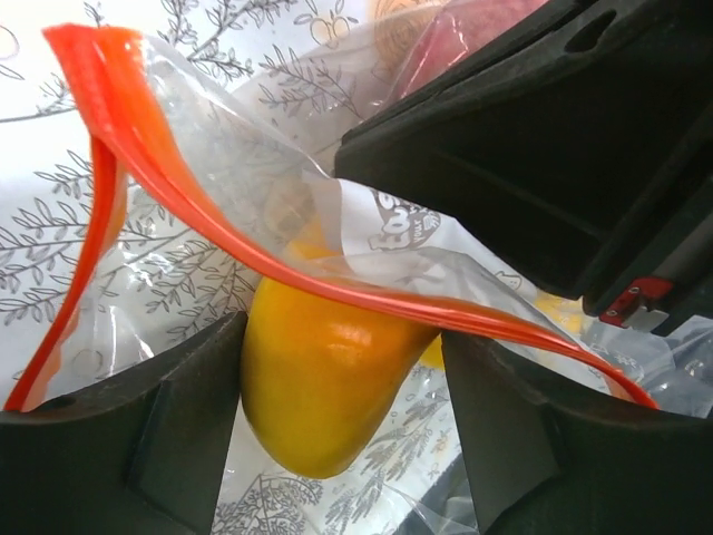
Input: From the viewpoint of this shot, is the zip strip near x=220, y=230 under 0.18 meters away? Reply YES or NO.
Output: YES
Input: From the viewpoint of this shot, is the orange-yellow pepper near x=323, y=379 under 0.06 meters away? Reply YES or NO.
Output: NO
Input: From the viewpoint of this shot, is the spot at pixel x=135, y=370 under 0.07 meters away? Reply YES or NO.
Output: NO
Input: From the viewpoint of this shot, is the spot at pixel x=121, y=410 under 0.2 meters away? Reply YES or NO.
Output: YES
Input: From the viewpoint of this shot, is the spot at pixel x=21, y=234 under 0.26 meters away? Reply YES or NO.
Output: YES
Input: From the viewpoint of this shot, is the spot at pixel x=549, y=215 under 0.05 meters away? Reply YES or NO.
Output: NO
